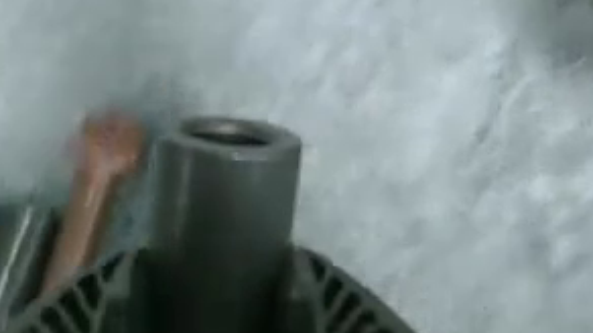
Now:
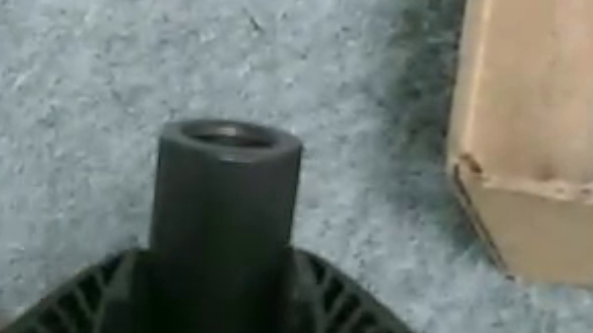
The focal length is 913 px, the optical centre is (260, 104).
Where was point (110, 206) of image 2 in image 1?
[211, 50]
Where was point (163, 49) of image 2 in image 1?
out of view
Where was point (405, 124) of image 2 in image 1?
out of view
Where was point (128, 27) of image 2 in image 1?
out of view
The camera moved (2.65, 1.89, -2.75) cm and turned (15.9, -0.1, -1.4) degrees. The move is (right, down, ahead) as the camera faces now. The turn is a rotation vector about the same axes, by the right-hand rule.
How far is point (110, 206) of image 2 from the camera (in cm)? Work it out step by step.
Match in image 1: (211, 50)
Lens distortion: small
With the camera's turn undone = (211, 50) rotated by (-15.9, 0.1, 1.4) degrees = (210, 305)
Parallax in x = 210 − 110 = 100 px
Pixels from centre = 210 − 260 = -50 px
Depth = (focal length × move right − pixels from centre × move ahead) ÷ parallax = (913 × 2.65 − (-50) × (-2.75)) ÷ 100 = (2419.45 − 137.5) ÷ 100 = 2281.95 ÷ 100 = 22.8 cm
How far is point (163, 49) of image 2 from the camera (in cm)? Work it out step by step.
Match in image 1: out of view, so can't triangulate
Depth by eye ≈ 25.2 cm
